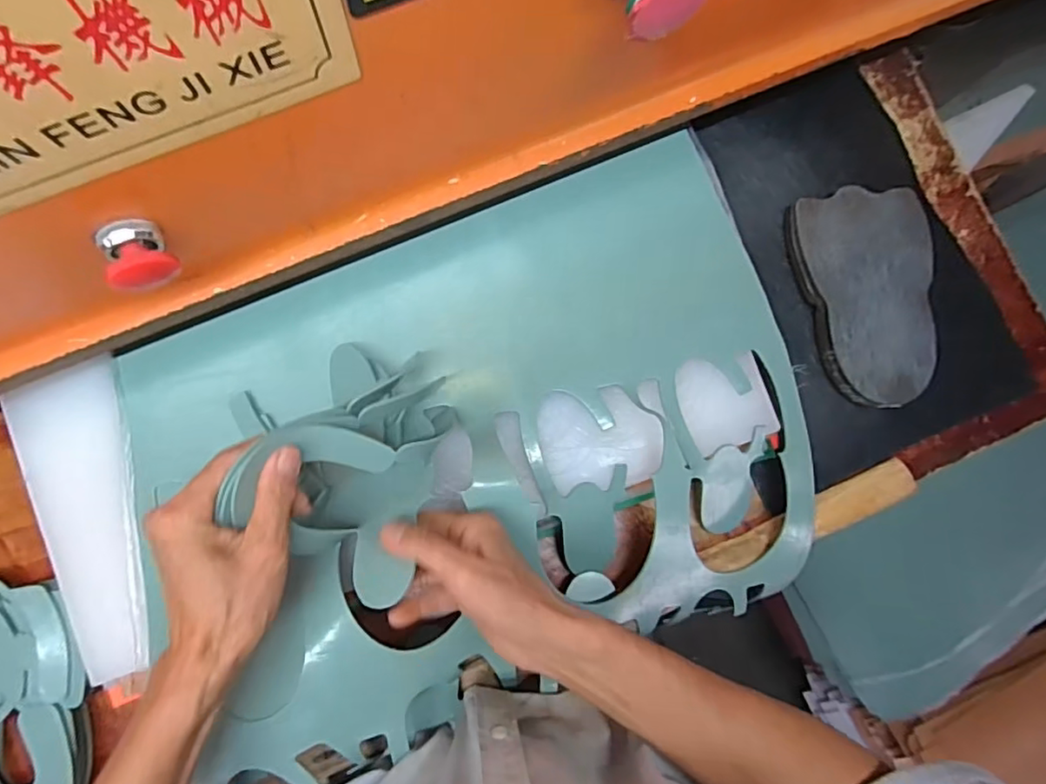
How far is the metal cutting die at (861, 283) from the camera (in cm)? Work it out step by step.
Edge pixels: (841, 187), (903, 406)
True span ≈ 21.1 cm
Span in pixels = √((903 - 841)² + (406 - 187)²) = 228 px
Focal length ≈ 590 px
Distance from the camera = focal length × true span / span in pixels = 590 × 21.1 / 228 = 54.6 cm
